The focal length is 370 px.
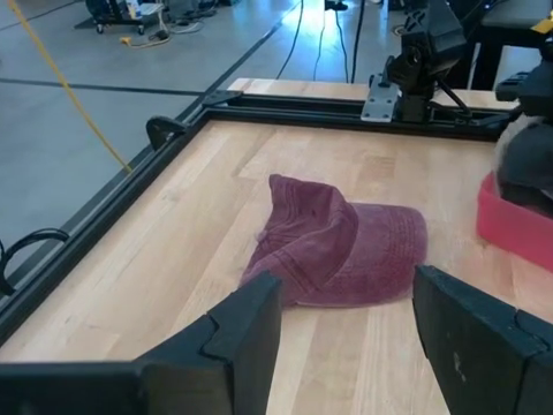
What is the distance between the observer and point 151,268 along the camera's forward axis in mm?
445

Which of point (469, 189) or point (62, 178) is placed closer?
point (469, 189)

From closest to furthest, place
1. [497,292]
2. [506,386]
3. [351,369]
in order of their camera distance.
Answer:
1. [506,386]
2. [351,369]
3. [497,292]

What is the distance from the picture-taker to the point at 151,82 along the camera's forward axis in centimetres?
322.1

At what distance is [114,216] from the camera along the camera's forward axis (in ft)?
1.69

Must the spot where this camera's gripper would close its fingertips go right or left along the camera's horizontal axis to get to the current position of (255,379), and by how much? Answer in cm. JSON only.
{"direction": "left", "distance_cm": 2.4}

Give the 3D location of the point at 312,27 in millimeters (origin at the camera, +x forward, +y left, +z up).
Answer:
(3895, -385, 1887)

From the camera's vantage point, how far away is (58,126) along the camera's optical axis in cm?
278.5

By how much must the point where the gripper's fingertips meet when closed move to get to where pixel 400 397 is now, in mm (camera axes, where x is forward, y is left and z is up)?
(190, -83, -137)

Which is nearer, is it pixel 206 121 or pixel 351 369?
pixel 351 369

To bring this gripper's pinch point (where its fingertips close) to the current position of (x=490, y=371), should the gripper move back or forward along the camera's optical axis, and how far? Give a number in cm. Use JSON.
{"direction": "back", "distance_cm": 4.3}

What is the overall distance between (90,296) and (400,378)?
0.33 meters

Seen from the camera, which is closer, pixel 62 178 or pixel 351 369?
pixel 351 369

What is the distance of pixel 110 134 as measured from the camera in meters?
2.61

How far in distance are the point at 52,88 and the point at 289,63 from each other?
2.03 meters

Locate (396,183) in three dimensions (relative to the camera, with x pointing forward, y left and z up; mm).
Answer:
(505, -167, 33)

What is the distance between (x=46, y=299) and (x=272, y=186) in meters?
0.28

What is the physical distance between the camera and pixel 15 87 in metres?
3.44

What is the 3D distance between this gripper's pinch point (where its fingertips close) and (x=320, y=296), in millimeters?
269

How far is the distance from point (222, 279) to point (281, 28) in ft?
13.40

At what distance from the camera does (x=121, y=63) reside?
142.80 inches

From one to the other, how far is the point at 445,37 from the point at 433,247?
0.30 m

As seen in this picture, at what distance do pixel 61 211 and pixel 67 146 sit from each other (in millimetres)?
709

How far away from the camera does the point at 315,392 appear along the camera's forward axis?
1.024 feet

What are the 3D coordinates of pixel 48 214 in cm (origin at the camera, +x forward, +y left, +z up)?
(201.0, 116.1, -4.0)

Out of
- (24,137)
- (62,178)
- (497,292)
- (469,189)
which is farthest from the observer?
(24,137)

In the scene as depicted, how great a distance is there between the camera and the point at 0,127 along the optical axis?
112.81 inches
